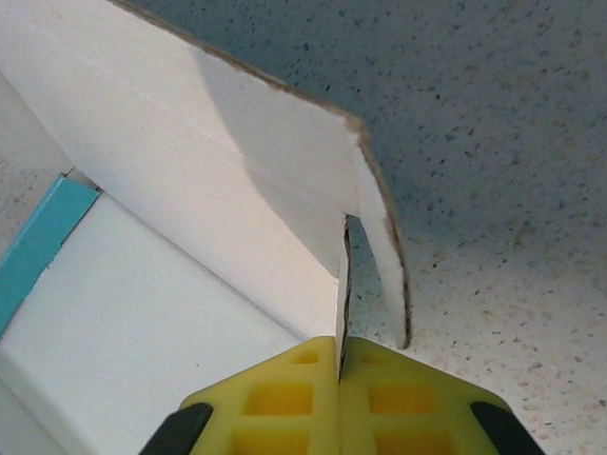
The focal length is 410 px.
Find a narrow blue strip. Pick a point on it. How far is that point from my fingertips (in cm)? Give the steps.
Where the fingertips would meet: pixel (339, 359), depth ~ 9.3 cm
Narrow blue strip: pixel (69, 199), depth ~ 24.9 cm
Ahead = object depth - fingertip depth = 24.9 - 9.3 = 15.6 cm
Right of the fingertips ~ -16.2 cm
Down from the fingertips ~ -3.9 cm
Distance = sqrt(ahead**2 + right**2 + down**2) = sqrt(15.6**2 + (-16.2)**2 + (-3.9)**2) = 22.8 cm
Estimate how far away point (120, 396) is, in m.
0.23
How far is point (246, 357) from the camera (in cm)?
21.2
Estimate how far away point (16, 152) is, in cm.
33.1
